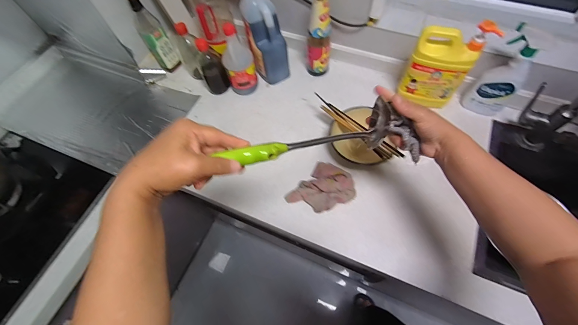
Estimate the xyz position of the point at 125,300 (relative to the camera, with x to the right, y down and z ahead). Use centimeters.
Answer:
(-14.6, 12.3, 23.8)

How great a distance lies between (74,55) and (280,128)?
857 mm

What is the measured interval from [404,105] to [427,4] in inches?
22.61

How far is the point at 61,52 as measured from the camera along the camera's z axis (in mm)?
1042

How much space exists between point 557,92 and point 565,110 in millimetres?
145

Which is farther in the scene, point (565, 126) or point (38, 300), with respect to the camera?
point (565, 126)

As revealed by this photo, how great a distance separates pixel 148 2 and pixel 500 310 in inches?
48.94

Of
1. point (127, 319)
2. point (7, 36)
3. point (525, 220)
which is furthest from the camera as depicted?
point (7, 36)

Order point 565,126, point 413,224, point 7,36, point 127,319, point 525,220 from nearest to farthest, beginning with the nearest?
point 127,319 < point 525,220 < point 413,224 < point 565,126 < point 7,36

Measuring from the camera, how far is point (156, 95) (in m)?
0.91

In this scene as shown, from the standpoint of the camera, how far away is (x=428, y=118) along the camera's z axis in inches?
16.30

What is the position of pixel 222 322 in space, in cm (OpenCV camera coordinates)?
(-38.4, 93.1, 153.2)

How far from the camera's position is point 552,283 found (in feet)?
0.99

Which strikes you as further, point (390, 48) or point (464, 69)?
point (390, 48)

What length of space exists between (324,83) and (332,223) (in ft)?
1.55

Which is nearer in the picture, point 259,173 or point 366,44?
point 259,173

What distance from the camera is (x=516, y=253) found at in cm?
33.9

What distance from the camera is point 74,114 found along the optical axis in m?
0.95

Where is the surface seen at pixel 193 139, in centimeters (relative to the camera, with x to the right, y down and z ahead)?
(-10.2, -2.4, 28.5)

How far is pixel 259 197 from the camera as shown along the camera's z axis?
2.304 feet

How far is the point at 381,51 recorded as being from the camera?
866 millimetres

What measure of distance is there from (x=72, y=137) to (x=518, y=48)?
1.28 metres

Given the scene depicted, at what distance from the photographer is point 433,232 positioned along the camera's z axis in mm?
632
